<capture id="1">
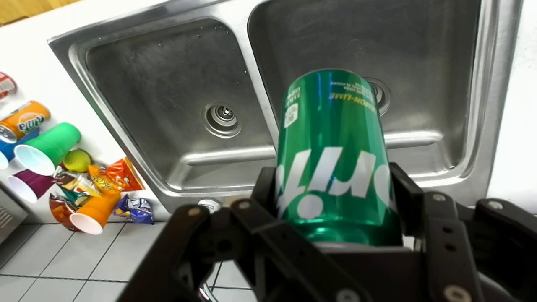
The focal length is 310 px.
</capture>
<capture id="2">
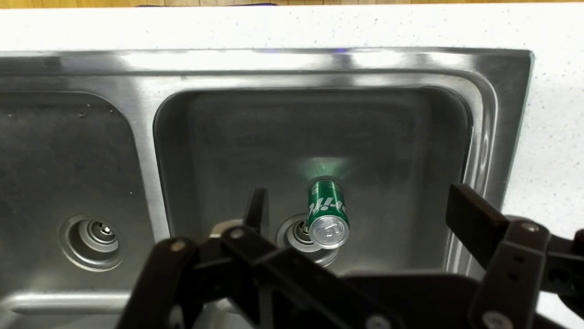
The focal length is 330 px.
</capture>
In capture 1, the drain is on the right.
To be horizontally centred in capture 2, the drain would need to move right.
